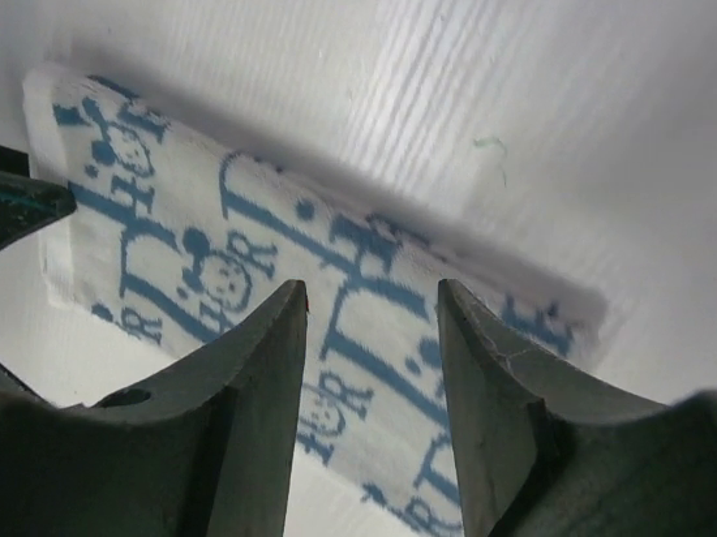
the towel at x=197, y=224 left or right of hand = left
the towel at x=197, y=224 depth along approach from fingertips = 6.9 cm
